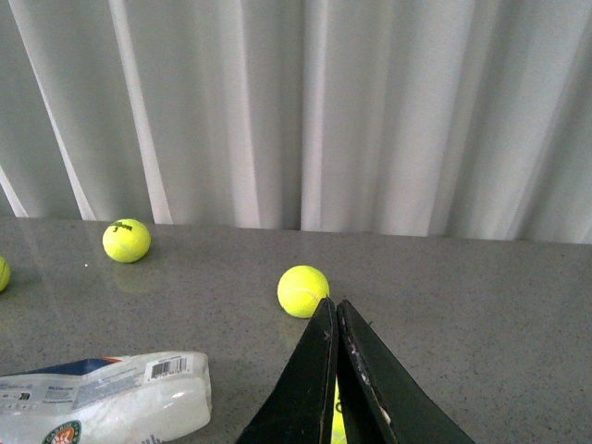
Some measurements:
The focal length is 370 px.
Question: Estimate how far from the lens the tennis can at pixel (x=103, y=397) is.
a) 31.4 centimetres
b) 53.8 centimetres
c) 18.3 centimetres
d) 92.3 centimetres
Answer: a

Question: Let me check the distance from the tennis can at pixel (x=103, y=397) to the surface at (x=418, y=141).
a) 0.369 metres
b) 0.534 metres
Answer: b

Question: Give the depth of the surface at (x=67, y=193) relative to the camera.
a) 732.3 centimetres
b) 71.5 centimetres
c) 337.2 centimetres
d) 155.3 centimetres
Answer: b

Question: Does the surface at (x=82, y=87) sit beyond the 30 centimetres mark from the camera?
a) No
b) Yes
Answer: b

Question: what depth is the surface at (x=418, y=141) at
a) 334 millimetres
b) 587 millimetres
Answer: b

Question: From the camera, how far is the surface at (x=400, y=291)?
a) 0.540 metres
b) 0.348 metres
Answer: a

